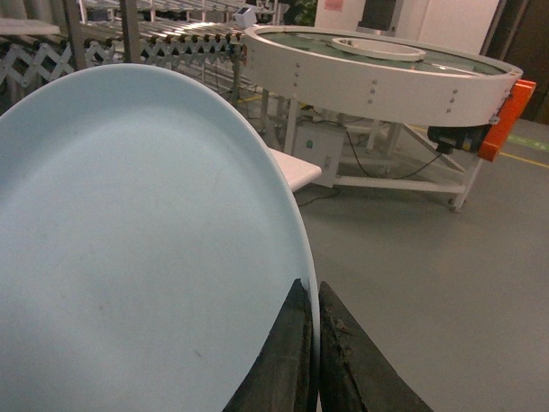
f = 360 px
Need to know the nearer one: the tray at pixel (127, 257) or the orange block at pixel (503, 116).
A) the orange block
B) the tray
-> B)
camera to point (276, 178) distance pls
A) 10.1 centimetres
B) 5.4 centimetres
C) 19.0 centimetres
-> A)
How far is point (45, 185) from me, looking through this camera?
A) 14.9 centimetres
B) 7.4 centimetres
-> A)
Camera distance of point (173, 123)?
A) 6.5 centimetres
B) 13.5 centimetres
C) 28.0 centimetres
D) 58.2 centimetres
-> B)
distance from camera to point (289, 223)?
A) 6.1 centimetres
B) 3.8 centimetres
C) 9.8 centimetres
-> C)
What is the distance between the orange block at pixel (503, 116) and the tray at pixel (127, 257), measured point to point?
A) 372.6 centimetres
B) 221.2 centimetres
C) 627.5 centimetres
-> B)
